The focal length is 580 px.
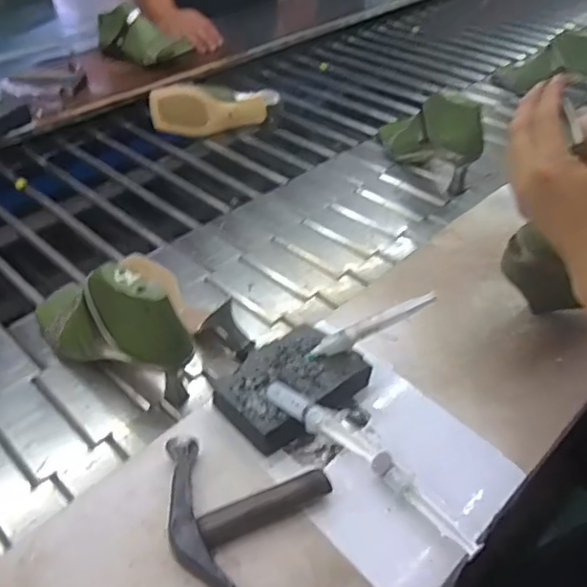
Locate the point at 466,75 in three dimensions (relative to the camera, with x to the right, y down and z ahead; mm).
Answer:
(392, -496, 1406)

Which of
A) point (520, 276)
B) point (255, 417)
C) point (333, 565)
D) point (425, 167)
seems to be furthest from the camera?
point (425, 167)

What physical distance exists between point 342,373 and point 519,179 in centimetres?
22.1

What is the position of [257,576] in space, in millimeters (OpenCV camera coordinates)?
(-27, 212, 416)

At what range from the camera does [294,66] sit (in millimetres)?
1424

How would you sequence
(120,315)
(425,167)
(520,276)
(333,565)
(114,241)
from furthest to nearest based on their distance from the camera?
(425,167) > (114,241) > (520,276) > (120,315) > (333,565)

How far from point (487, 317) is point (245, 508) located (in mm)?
364

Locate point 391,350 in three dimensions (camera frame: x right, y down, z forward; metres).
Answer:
(0.102, 0.061, 0.613)

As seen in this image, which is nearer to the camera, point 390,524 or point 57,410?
point 390,524

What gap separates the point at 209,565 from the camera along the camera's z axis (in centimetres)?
40.2

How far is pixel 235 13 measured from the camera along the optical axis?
1.543 m

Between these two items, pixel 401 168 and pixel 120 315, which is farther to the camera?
pixel 401 168

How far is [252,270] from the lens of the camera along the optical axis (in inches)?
31.12

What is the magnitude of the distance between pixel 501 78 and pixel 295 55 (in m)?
0.483

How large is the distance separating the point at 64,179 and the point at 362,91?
69.2cm

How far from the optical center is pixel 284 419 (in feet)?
1.603

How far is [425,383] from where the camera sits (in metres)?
0.593

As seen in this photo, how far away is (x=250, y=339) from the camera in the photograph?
0.672 m

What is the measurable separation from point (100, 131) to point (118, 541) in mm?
882

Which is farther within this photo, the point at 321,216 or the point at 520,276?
the point at 321,216

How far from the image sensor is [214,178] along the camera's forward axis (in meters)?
0.993

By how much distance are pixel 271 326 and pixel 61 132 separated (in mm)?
676

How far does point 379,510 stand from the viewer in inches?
18.24
